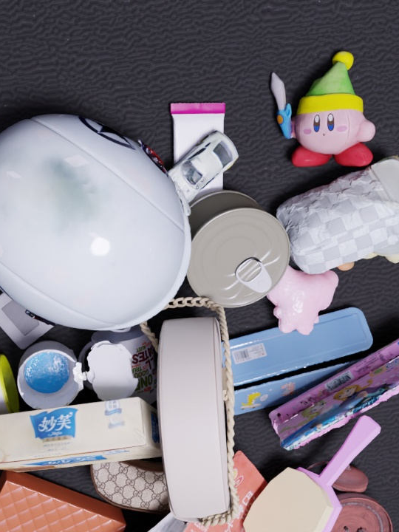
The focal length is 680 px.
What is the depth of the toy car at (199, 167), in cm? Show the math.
Opposite edges: (177, 190), (233, 142)
Physical size ≈ 8.9 cm
Size in pixels = sqrt((233 - 177)^2 + (190 - 142)^2) = 74 px
Distance from the camera = focal length * physical size / size in pixels = 680 * 8.9 / 74 = 81.8 cm
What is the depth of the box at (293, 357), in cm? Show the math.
Opposite edges: (234, 378), (373, 339)
Physical size ≈ 19.1 cm
Size in pixels = sqrt((373 - 234)^2 + (378 - 339)^2) = 144 px
Distance from the camera = focal length * physical size / size in pixels = 680 * 19.1 / 144 = 90.2 cm
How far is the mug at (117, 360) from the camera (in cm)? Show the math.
Opposite edges: (78, 360), (156, 360)
Physical size ≈ 10.0 cm
Size in pixels = 156 - 78 = 78 px
Distance from the camera = focal length * physical size / size in pixels = 680 * 10.0 / 78 = 87.2 cm
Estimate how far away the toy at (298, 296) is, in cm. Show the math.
Opposite edges: (266, 296), (333, 296)
Physical size ≈ 8.7 cm
Size in pixels = 333 - 266 = 67 px
Distance from the camera = focal length * physical size / size in pixels = 680 * 8.7 / 67 = 88.3 cm
